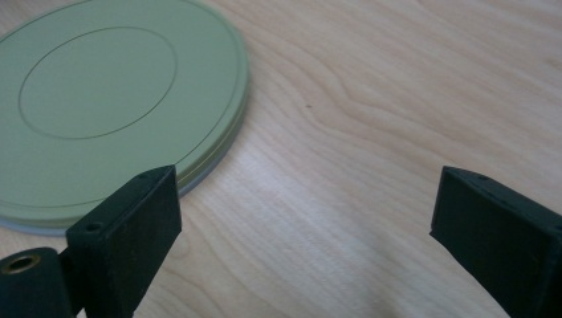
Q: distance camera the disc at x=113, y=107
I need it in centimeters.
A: Somewhere near 14.9 cm.
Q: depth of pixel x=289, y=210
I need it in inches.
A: Roughly 5.3 in.
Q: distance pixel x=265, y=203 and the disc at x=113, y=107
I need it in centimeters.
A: 9.4 cm or so.
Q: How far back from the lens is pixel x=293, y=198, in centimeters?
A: It's roughly 13.8 cm from the lens.
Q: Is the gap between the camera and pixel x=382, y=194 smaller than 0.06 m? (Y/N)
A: N
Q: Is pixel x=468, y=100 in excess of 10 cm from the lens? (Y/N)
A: Y
